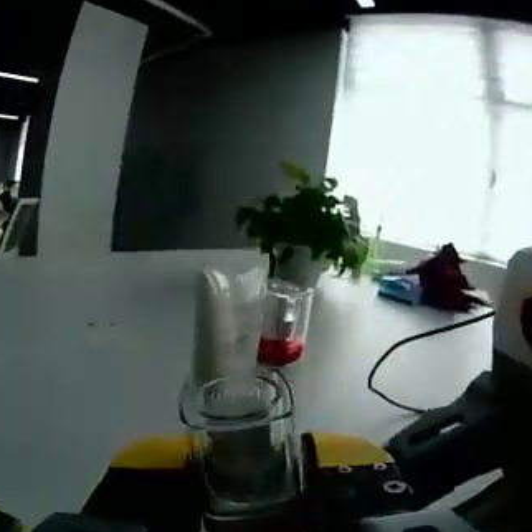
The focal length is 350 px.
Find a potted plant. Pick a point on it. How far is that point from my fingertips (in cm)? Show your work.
Where the fingertips would meet: at (244, 409), depth ≈ 12.4 cm
Potted plant: at (306, 228), depth ≈ 93.5 cm
Ahead = object depth - fingertip depth = 93.5 - 12.4 = 81.1 cm
Right of the fingertips ≈ 15.1 cm
Down from the fingertips ≈ -17.3 cm
Total distance = √(ahead² + right² + down²) = √(81.1² + 15.1² + (-17.3)²) = 84.3 cm
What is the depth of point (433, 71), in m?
1.962
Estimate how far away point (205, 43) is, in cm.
299.9
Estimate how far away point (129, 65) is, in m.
2.531
